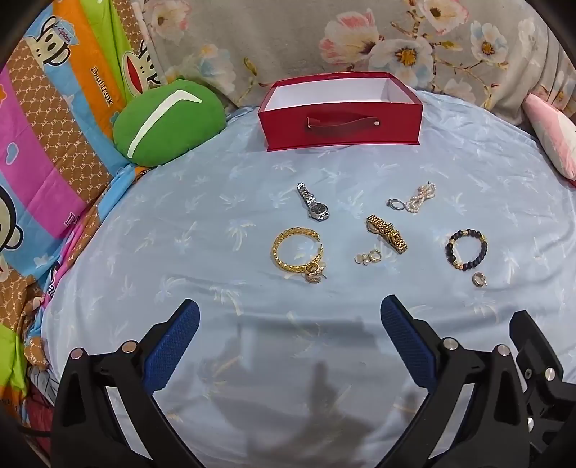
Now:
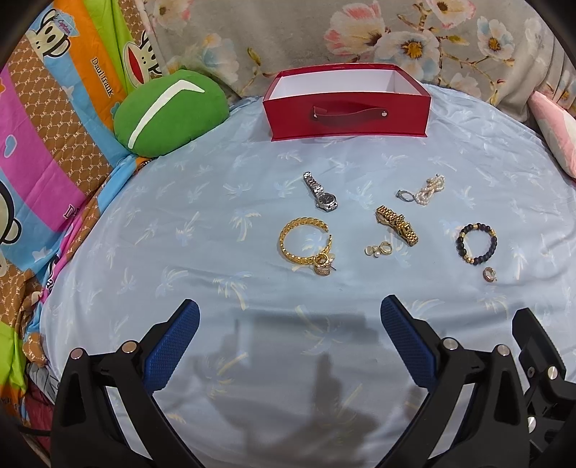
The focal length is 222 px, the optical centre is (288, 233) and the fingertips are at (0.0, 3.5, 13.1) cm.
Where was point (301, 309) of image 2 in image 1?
[292, 315]
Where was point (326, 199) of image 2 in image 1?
[318, 209]
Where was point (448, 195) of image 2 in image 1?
[439, 202]
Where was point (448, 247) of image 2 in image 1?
[437, 254]
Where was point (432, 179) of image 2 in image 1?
[423, 187]
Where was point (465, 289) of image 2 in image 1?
[455, 294]
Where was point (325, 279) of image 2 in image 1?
[315, 287]
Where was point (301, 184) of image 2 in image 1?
[295, 195]
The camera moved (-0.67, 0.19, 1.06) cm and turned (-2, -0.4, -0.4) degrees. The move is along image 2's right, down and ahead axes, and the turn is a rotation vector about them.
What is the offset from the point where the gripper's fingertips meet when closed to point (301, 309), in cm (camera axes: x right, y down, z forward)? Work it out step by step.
Match in image 1: (292, 315)
Lens distortion: small
With the camera's turn undone = (292, 315) rotated by (2, 0.4, 0.4) degrees = (293, 306)
Shift in x = 293 - 301 = -8 px, too small to triangulate
Depth by eye ≈ 18.9 cm
Right of the camera ≈ 1.2 cm
Down from the camera ≈ 6.7 cm
From the fingertips = (right, down, depth) - fingertips = (1.2, 6.7, 18.9) - (0.0, 3.5, 13.1) = (1.2, 3.2, 5.8) cm
Between the fingers? no
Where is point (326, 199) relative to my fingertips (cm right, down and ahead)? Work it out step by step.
Match in image 1: (318, 209)
Lens distortion: small
With the camera's turn undone = (318, 209) rotated by (2, 0.4, 0.4) degrees = (320, 201)
Shift in x = 320 - 326 = -6 px, too small to triangulate
Depth by eye ≈ 26.8 cm
Right of the camera = (x - centre x) · depth / focal length = (326 - 288) · 26.8 / 222 = 4.6 cm
Down from the camera = (y - centre y) · depth / focal length = (199 - 233) · 26.8 / 222 = -4.1 cm
From the fingertips = (right, down, depth) - fingertips = (4.6, -4.1, 26.8) - (0.0, 3.5, 13.1) = (4.6, -7.6, 13.7) cm
Between the fingers? no
